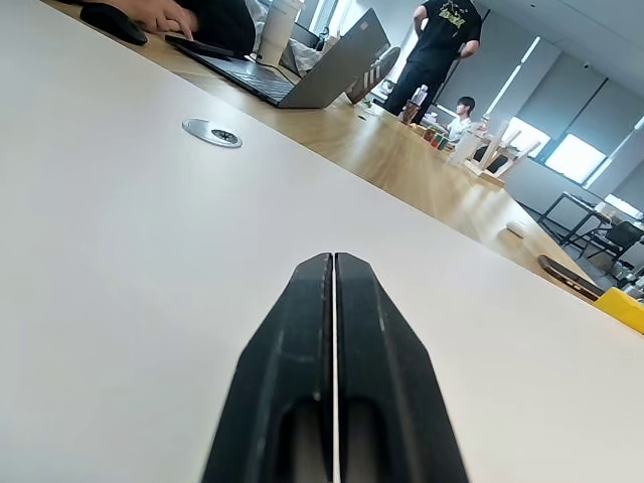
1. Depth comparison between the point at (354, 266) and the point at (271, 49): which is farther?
The point at (271, 49) sits farther back.
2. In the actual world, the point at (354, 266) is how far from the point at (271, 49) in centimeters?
Around 104.1 cm.
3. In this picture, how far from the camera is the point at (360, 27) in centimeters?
Somewhere near 53.2 cm.
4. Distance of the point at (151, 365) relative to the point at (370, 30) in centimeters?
Close to 65.1 cm.
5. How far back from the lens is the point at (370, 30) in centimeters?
Roughly 56.3 cm from the viewpoint.
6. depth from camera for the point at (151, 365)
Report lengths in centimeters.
It's 12.5 cm away.
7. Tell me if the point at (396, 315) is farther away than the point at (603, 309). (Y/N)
N
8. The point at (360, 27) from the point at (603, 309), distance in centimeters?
Around 60.5 cm, point to point.
